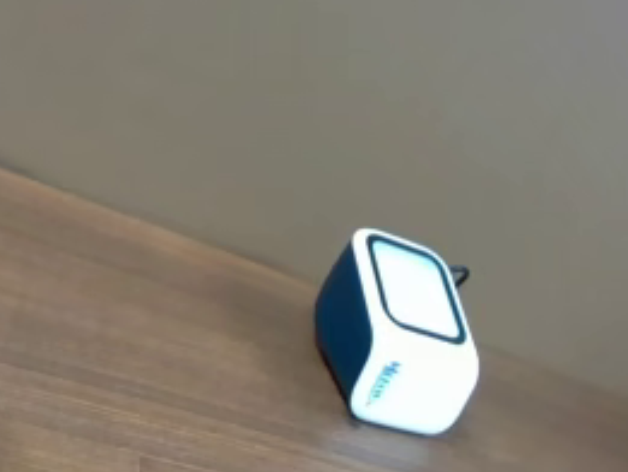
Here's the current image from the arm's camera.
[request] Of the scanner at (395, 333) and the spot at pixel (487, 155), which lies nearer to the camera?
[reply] The scanner at (395, 333)
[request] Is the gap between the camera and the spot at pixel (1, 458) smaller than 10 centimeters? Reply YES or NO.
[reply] NO
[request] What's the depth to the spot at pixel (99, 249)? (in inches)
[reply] 21.5 inches
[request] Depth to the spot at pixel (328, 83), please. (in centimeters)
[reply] 60.9 centimeters
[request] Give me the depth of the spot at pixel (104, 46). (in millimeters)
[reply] 565 millimeters
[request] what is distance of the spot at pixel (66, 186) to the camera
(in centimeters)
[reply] 60.6 centimeters
